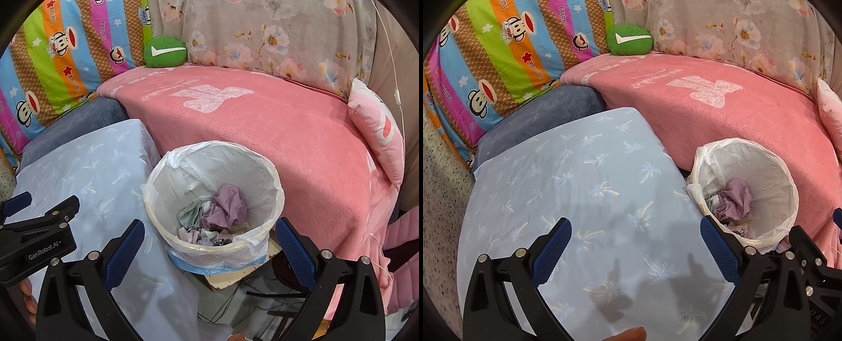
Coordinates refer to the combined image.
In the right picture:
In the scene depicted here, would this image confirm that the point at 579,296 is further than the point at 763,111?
No

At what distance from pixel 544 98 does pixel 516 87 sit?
213mm

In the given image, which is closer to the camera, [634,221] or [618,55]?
[634,221]

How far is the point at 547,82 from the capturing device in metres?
0.834

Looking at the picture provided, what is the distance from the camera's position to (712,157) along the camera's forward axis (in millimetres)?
328

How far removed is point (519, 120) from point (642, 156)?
71.9 centimetres

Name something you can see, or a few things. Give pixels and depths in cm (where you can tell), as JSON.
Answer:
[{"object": "light blue palm-print cloth", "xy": [570, 183], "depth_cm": 31.6}, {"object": "striped monkey-print pillow", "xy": [496, 73]}]

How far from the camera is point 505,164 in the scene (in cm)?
40.7

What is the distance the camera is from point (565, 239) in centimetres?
9.8

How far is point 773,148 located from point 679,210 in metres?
0.277

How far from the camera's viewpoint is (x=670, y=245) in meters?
0.215

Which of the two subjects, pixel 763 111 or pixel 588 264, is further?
pixel 763 111

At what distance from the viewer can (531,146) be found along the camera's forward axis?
43.5 centimetres

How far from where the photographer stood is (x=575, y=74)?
80.3 centimetres

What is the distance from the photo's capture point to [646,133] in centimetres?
39.1

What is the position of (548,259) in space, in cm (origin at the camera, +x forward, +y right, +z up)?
(7.1, -5.0, -5.0)

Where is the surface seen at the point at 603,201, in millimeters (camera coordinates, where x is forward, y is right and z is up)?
(280, -58, -53)

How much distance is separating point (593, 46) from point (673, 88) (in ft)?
2.931
